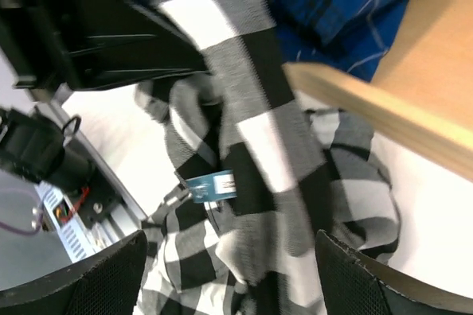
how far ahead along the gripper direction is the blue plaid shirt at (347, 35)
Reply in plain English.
The approach depth from the fingertips to the blue plaid shirt at (347, 35) is about 28.5 cm.
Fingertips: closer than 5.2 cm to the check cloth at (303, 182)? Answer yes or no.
no
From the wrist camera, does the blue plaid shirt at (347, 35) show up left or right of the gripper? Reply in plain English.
To reach the blue plaid shirt at (347, 35), the hand has to go right.
